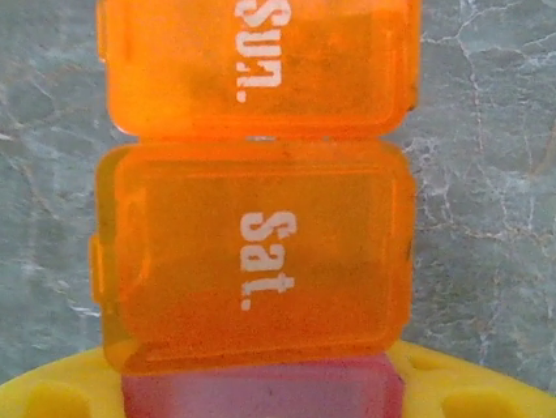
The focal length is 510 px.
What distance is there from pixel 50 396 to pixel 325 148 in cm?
5.1

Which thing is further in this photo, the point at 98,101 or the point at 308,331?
the point at 98,101

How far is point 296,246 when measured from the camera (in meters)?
0.07

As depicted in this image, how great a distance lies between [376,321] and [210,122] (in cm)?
3.4

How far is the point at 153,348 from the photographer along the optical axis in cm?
7.1

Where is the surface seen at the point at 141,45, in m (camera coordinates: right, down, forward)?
(-0.017, -0.021, 0.063)

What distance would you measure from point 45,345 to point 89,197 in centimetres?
5.1

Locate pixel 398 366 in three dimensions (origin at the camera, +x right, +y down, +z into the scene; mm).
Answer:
(18, 24, 79)

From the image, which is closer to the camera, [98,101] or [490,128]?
[490,128]

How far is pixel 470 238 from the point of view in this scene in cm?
13.8

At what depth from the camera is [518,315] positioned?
13.4 centimetres

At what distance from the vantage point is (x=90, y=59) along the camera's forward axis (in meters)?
0.17

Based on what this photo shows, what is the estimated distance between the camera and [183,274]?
0.07 meters

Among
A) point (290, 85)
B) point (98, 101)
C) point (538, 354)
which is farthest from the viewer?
point (98, 101)

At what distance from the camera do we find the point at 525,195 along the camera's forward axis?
135 mm

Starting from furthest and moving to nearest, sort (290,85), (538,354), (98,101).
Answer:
(98,101), (538,354), (290,85)

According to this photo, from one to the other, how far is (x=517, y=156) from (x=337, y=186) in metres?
0.09

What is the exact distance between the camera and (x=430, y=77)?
0.14 metres

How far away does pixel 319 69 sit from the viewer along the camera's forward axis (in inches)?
2.44

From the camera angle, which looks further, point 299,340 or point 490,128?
point 490,128

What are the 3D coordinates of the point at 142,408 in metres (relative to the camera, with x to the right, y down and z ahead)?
(-0.018, 0.027, 0.071)

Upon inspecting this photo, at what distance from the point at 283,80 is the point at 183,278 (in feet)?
0.10

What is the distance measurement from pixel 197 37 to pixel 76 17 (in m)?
0.14
